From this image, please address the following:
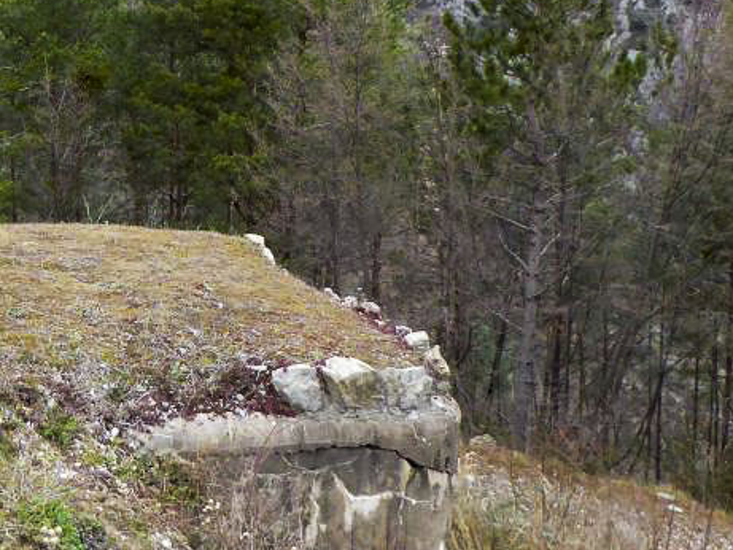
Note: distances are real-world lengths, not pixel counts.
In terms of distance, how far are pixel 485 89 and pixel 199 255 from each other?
7.58 meters

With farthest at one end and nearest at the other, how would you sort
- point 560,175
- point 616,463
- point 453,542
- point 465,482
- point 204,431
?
point 616,463 → point 560,175 → point 465,482 → point 453,542 → point 204,431

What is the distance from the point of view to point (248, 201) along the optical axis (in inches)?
678

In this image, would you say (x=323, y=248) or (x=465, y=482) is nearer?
(x=465, y=482)

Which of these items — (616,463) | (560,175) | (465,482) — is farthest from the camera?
(616,463)

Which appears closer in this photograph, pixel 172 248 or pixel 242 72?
pixel 172 248

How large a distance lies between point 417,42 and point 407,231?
395 cm

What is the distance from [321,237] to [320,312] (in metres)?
9.44

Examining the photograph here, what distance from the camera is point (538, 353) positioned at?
1724 cm

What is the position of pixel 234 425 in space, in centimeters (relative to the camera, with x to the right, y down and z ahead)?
(-82, 90, 532)

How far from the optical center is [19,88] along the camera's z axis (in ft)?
48.8

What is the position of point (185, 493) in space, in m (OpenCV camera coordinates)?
(-1.03, 1.22, 4.90)

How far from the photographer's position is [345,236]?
16.6 metres

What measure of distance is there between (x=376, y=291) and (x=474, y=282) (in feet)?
6.40

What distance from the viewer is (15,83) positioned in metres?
14.7

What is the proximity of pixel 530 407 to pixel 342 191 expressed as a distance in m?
4.81

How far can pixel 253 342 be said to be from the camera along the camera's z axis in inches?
242

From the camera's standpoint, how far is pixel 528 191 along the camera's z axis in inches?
616

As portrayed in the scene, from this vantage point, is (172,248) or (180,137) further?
(180,137)

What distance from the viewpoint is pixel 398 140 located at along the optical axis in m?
16.8

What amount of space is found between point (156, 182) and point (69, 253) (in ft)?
32.2

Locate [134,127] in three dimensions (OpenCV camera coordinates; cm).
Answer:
(-452, -286, 1613)

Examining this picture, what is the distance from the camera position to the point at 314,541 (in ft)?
17.6
